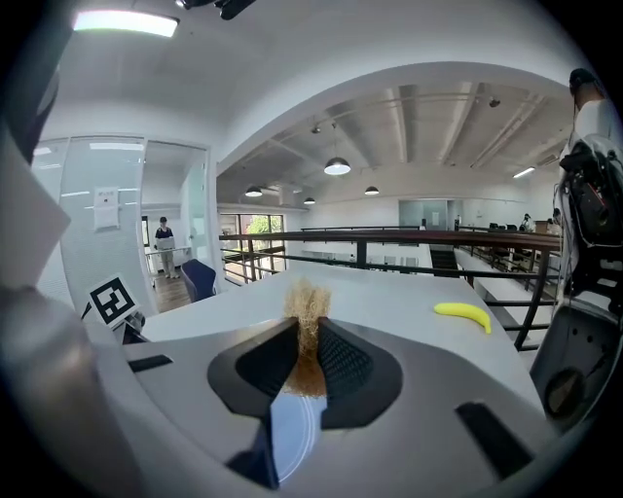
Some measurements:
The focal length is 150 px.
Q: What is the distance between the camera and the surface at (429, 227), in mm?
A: About 5243 millimeters.
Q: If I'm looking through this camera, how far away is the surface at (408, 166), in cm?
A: About 504.9 centimeters.
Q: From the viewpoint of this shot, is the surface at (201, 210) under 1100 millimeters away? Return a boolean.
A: False
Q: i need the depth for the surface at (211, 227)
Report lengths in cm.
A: About 209.7 centimeters.
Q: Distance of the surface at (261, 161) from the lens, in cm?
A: About 489.9 centimeters.
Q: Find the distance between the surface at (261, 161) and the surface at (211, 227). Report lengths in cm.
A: About 401.0 centimeters.
